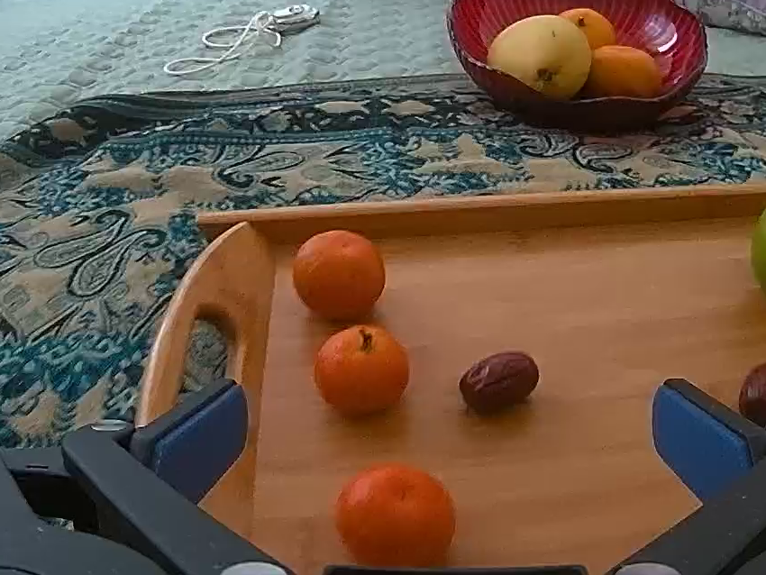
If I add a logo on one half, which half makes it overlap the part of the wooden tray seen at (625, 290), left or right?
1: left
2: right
2
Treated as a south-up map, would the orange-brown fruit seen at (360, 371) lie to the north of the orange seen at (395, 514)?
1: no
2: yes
1
